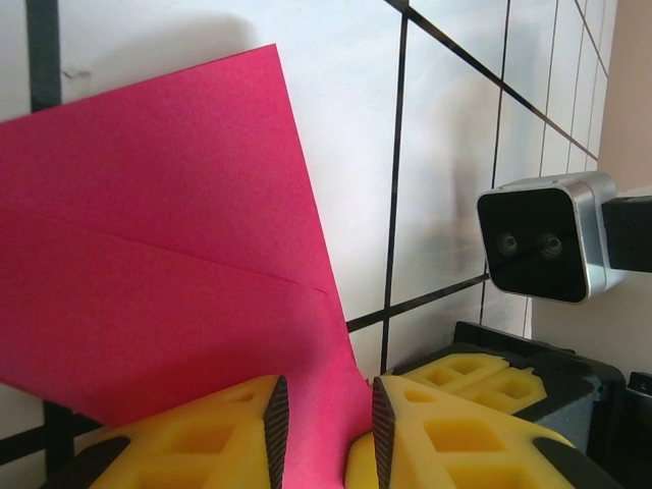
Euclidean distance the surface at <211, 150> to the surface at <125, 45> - 21 mm.
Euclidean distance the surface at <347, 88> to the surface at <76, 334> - 87 mm.
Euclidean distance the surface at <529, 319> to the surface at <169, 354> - 298 mm.
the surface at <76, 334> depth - 62 mm.
